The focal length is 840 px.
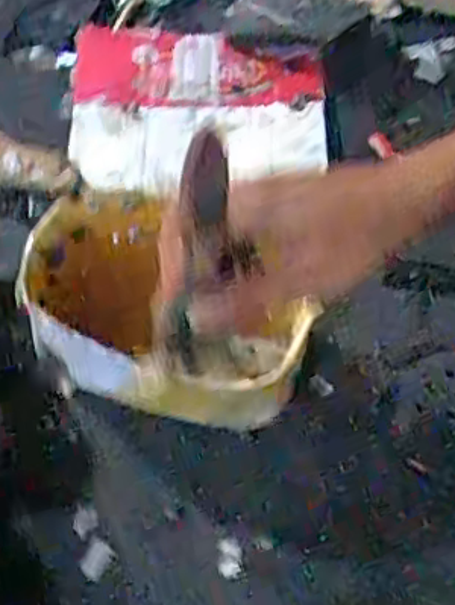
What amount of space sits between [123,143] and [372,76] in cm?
23.4

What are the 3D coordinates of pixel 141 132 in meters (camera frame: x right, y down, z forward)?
(-0.077, -0.150, 0.758)

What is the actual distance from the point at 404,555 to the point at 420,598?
0.094 ft

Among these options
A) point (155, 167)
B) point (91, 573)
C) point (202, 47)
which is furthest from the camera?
point (202, 47)

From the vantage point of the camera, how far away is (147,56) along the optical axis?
31.36 inches

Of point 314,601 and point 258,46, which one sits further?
point 258,46

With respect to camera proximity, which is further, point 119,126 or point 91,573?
point 119,126

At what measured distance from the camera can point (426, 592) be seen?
1.814 ft

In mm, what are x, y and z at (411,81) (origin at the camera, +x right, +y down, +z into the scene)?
(167, -201, 807)

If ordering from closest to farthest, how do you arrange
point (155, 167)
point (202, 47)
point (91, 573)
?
point (91, 573) → point (155, 167) → point (202, 47)

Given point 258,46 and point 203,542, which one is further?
point 258,46

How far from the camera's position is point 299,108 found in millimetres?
773

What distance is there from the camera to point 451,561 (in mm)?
559

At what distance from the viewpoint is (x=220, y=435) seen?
0.579 metres

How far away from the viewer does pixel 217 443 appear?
58.0 centimetres

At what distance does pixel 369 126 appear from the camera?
80.7 centimetres

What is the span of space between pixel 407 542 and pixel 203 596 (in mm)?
141

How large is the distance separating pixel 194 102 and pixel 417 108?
0.675ft

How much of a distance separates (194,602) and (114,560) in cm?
6.1

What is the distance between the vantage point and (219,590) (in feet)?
1.822

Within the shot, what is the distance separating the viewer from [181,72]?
805 mm

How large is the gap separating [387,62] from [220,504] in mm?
448

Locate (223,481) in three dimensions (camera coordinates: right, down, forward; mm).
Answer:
(-3, 124, 577)
